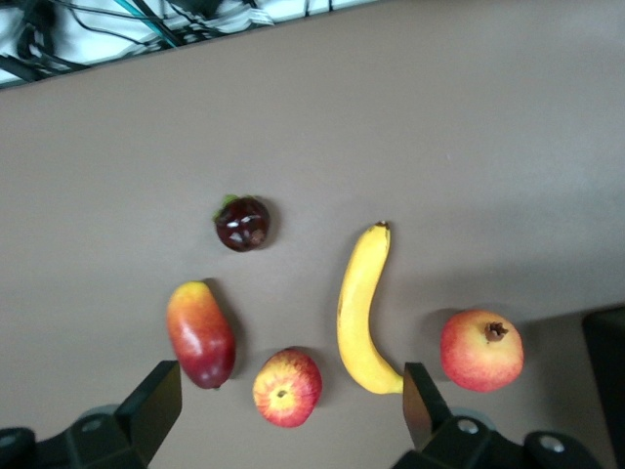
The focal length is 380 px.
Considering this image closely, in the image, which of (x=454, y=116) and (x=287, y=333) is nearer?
(x=454, y=116)

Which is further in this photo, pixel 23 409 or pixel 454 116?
pixel 23 409

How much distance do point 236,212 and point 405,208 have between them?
18.4 cm

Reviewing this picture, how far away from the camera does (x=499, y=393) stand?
41.3cm

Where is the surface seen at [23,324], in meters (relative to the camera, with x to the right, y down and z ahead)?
(-0.385, 0.114, 0.495)

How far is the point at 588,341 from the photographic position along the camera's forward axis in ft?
1.289

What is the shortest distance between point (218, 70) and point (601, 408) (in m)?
0.568

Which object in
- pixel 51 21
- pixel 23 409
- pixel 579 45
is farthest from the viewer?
pixel 23 409

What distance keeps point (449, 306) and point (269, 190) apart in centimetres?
24.3

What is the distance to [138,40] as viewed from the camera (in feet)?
1.505

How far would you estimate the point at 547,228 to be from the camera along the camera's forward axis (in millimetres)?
400

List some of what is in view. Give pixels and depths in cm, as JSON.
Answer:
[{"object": "banana", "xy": [363, 309], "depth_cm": 39.5}, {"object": "apple", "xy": [287, 387], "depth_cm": 38.1}]

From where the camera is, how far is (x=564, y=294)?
40.0cm

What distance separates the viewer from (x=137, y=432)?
11.5cm

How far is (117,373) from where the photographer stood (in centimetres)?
47.9

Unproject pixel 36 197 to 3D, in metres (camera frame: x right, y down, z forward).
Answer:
(-0.362, -0.053, 0.487)

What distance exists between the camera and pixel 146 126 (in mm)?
463

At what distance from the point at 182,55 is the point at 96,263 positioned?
0.919 feet
